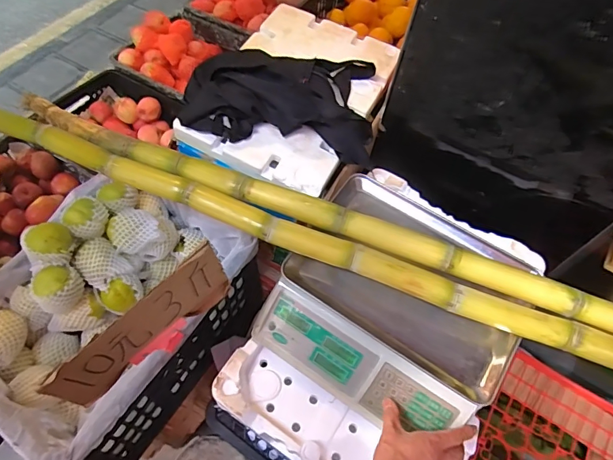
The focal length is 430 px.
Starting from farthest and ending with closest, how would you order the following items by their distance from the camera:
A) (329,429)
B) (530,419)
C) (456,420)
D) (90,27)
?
(90,27), (530,419), (329,429), (456,420)

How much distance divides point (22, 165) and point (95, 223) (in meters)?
0.510

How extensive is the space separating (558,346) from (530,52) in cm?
40.0

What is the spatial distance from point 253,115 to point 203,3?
907mm

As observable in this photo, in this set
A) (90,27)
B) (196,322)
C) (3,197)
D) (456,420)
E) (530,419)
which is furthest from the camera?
(90,27)

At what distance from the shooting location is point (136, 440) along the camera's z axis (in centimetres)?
81.3

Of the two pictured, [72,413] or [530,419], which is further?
[530,419]

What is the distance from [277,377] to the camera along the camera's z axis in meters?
0.717

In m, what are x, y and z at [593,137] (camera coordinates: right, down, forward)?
(0.414, -0.134, 0.665)

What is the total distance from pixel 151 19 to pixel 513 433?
145.8 cm

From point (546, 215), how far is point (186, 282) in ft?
2.871

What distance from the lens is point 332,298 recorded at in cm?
66.4

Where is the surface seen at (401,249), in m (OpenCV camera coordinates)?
(0.136, 0.029, 0.642)

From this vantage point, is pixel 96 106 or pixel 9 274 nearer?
pixel 9 274

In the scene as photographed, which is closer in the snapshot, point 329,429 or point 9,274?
point 329,429

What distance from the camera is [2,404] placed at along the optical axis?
2.095 feet

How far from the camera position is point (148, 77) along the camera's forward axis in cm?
129.3

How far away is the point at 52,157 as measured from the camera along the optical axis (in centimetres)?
109.4

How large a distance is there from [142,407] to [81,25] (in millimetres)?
2419

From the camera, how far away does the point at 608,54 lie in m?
0.587

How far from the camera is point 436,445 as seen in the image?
562 millimetres

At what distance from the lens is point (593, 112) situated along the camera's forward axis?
2.113ft

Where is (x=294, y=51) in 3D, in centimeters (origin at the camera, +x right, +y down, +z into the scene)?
(-2.6, -36.6, 89.0)
